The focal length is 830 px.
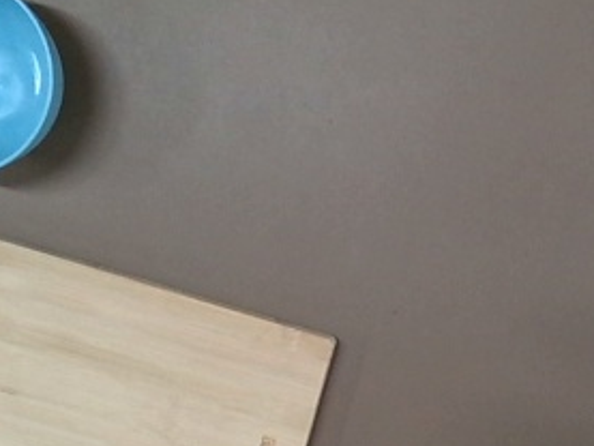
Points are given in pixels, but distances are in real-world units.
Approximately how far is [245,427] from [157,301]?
113 millimetres

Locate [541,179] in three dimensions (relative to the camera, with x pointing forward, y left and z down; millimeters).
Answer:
(587, -177, -32)

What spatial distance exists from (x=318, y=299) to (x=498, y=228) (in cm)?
14.3

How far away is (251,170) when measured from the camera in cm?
62.8

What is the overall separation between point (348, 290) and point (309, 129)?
12.1cm

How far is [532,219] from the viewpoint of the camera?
589mm

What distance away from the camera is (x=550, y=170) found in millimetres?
586

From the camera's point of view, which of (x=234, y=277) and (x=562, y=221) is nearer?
(x=562, y=221)

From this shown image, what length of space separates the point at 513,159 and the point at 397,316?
0.143 metres

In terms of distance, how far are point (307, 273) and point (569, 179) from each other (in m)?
0.204

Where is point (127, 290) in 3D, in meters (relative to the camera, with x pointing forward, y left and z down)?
(0.637, 0.121, 0.050)

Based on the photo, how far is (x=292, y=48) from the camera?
24.35 inches

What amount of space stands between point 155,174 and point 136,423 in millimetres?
185

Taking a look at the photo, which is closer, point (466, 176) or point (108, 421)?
point (466, 176)

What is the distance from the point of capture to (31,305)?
65.2cm

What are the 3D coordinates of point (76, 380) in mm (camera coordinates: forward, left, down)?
(648, 161, 118)

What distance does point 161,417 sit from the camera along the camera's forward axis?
636mm

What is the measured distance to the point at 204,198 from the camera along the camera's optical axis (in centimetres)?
63.5

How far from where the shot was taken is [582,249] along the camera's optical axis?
0.583 meters

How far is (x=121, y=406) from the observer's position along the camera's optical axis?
2.106 ft

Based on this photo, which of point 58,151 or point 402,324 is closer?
point 402,324
